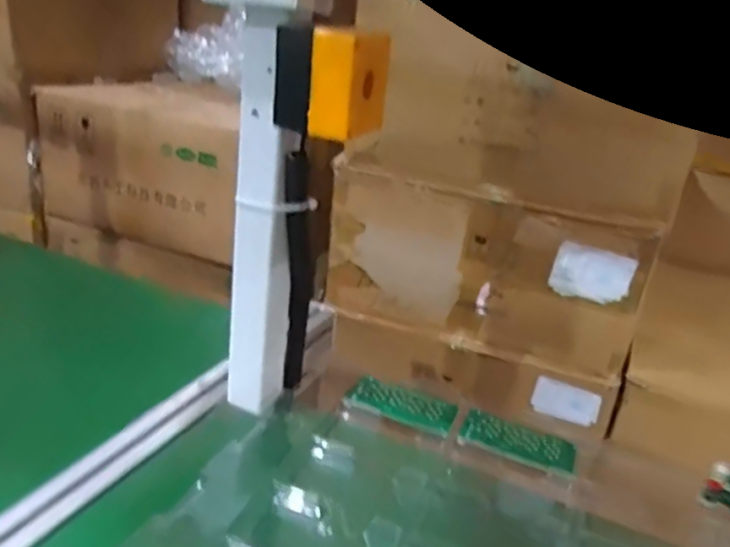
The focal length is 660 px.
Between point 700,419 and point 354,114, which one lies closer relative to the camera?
point 354,114

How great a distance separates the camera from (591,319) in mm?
1018

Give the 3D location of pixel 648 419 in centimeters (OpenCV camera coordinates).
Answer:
(44.7, 23.1, 104.1)

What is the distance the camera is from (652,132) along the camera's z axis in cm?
89.4

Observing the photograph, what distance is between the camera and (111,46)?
1385mm

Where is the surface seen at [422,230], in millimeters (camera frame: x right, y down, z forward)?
(91, -69, 1053)

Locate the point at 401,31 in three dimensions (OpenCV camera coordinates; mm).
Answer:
(52, -344, 938)

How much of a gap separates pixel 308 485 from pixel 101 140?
842mm

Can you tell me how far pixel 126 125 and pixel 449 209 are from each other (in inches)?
22.48

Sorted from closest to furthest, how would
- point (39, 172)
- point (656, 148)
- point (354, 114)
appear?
point (354, 114) → point (656, 148) → point (39, 172)

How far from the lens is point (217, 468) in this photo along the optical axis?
52.3 centimetres

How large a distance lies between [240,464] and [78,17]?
110.3 centimetres

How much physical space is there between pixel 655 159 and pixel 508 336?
34.8cm

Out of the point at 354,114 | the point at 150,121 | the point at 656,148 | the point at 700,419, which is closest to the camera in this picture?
the point at 354,114

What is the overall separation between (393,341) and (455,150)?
1.157 feet

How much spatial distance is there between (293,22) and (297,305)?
259 mm

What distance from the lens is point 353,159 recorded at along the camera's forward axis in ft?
3.450

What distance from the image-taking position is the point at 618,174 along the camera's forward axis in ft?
3.060

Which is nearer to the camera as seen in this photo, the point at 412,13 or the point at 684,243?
the point at 412,13

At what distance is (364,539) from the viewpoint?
1.610 feet

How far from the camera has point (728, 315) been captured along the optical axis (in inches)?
49.96

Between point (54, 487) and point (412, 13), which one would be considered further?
point (412, 13)

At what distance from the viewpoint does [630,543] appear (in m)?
0.511
